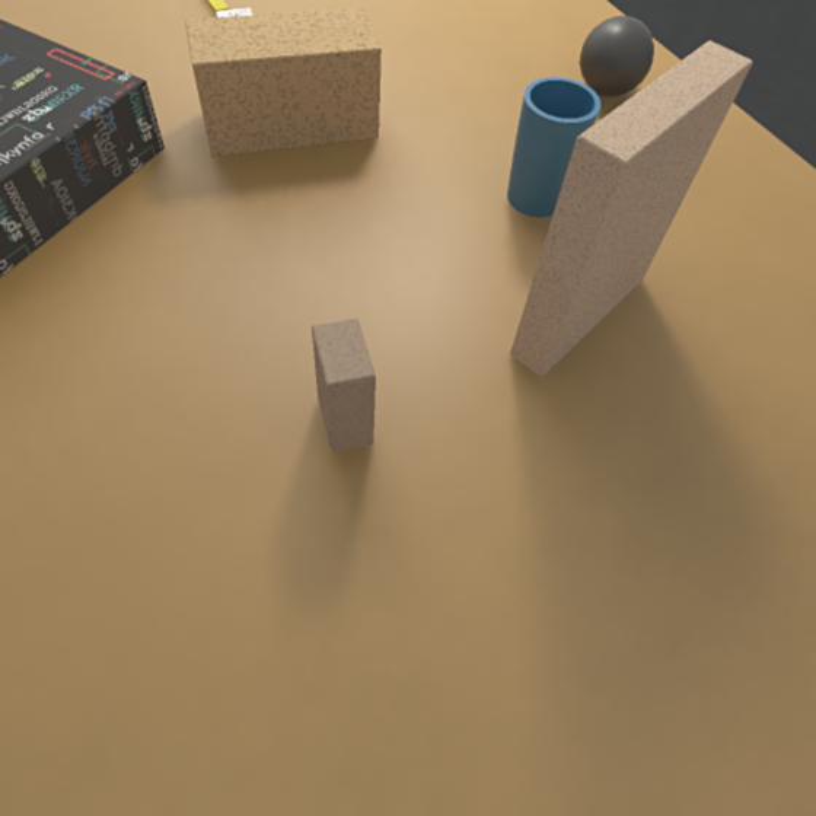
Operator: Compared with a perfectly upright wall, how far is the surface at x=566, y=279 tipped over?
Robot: 0°
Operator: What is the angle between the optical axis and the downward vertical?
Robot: 33°
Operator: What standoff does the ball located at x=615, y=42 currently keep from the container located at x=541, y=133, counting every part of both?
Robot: 106mm
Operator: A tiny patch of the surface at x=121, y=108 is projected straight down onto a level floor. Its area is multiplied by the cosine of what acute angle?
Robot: 89°
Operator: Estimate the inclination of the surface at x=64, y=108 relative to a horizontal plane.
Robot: 0°
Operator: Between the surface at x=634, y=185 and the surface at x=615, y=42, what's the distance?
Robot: 281mm
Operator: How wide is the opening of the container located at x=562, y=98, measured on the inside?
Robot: 41mm
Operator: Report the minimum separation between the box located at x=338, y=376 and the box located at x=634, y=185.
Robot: 94mm
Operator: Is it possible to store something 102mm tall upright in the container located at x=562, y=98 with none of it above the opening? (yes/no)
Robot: no
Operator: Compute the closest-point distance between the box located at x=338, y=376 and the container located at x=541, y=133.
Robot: 185mm
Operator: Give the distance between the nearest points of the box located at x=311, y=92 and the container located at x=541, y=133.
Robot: 103mm
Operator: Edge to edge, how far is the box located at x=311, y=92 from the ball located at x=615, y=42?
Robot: 172mm
